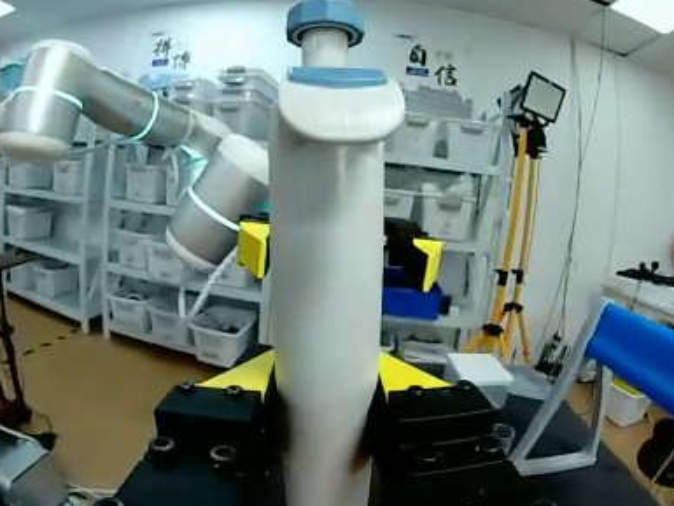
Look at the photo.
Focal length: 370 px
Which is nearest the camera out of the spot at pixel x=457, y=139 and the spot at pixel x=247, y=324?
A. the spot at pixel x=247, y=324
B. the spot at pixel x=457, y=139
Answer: B.
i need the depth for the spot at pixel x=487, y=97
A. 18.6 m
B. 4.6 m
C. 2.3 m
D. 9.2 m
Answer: C.
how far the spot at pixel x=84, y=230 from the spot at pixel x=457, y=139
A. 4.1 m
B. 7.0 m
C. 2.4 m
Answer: C.
